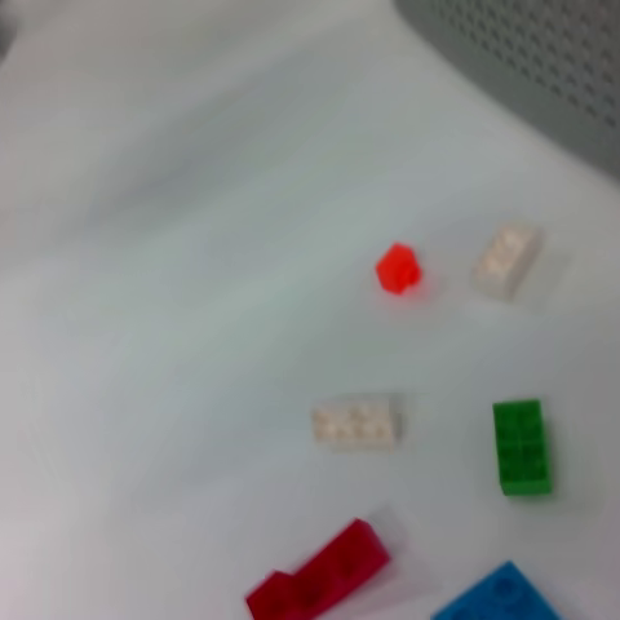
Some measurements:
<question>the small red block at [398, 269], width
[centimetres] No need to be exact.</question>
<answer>Best guess: 2 centimetres.</answer>
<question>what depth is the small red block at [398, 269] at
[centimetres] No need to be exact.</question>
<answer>That's 33 centimetres.</answer>
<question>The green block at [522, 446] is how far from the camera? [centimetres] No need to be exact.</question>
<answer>27 centimetres from the camera.</answer>
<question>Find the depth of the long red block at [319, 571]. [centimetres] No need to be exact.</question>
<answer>Somewhere near 27 centimetres.</answer>
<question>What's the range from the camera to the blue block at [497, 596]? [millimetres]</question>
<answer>Estimated at 244 millimetres.</answer>
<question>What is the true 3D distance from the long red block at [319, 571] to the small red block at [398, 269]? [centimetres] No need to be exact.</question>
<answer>Roughly 13 centimetres in a straight line.</answer>
